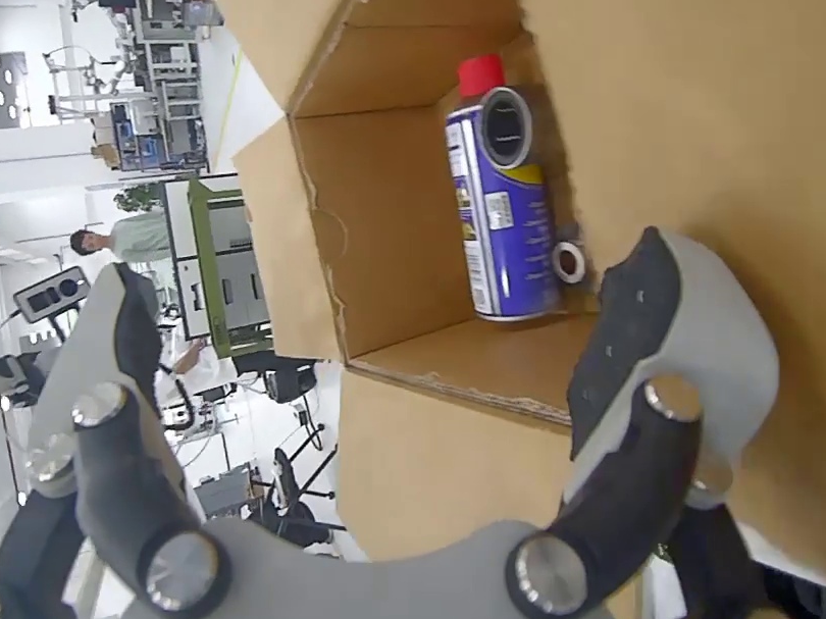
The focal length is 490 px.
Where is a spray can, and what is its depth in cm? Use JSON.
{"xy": [507, 221], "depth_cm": 34.5}
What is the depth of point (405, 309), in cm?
44.4
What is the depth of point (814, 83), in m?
0.092
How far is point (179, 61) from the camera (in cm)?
565.5
